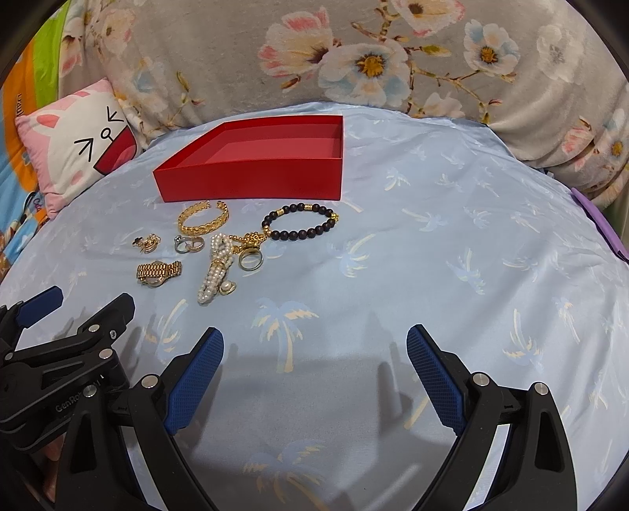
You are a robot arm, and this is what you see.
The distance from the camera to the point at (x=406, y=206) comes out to 253 mm.
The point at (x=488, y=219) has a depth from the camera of 243 mm.
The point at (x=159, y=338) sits 142 mm from the camera.
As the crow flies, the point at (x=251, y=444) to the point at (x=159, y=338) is 99 mm.
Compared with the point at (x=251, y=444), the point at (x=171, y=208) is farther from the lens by 169 mm.
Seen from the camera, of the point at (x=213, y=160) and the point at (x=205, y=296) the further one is the point at (x=213, y=160).
